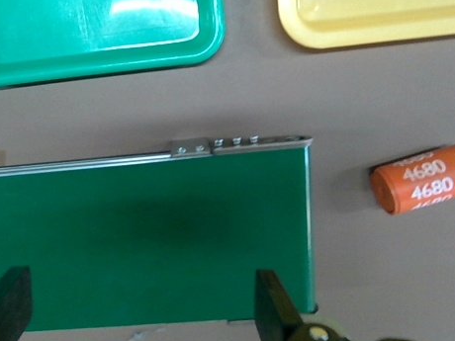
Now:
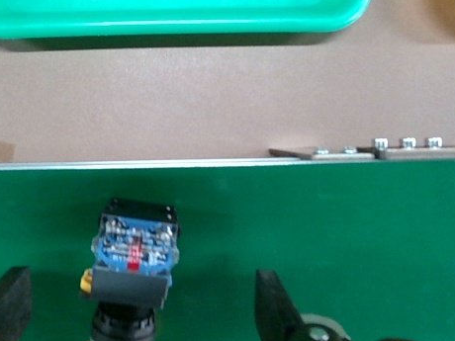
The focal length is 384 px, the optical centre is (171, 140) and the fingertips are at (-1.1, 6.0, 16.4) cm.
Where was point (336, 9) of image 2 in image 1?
[202, 45]
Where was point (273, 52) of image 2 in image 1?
[168, 75]
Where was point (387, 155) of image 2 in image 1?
[216, 152]
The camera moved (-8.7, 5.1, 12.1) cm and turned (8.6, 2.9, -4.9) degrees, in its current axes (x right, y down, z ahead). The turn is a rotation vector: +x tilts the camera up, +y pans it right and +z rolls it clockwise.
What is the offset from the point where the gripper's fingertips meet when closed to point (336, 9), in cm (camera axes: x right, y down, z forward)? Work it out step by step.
Match in image 1: (202, 45)
Lens distortion: small
With the camera's turn undone = (202, 45) rotated by (-8.6, -2.9, 4.9) degrees = (187, 107)
Parallax in x = 187 − 336 = -149 px
Pixels from centre = 187 − 171 = 16 px
Depth = (focal length × move right − pixels from centre × move ahead) / parallax = (384 × (-8.7) − 16 × 12.1) / (-149) = (-3340.8 − 193.6) / (-149) = -3534.4 / (-149) = 23.7 cm
Right of the camera ≈ 10.3 cm
Down from the camera ≈ -8.2 cm
From the fingertips = (right, down, depth) − fingertips = (10.3, -8.2, 23.7) − (-1.1, 6.0, 16.4) = (11.4, -14.2, 7.3) cm
If I closed now, would that point be between the fingertips? no
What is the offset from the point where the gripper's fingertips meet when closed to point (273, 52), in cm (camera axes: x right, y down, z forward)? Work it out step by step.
Match in image 1: (168, 75)
Lens distortion: small
With the camera's turn undone = (168, 75) rotated by (-8.6, -2.9, 4.9) degrees = (152, 132)
Parallax in x = 152 − 273 = -121 px
Pixels from centre = 152 − 171 = -19 px
Depth = (focal length × move right − pixels from centre × move ahead) / parallax = (384 × (-8.7) − (-19) × 12.1) / (-121) = (-3340.8 − (-229.9)) / (-121) = -3110.9 / (-121) = 25.7 cm
Right of the camera = (x − centre x) × depth / focal length = (273 − 171) × 25.7 / 384 = 6.8 cm
Down from the camera = (y − centre y) × depth / focal length = (52 − 140) × 25.7 / 384 = -5.9 cm
From the fingertips = (right, down, depth) − fingertips = (6.8, -5.9, 25.7) − (-1.1, 6.0, 16.4) = (7.9, -11.9, 9.3) cm
If I closed now, would that point be between the fingertips? no
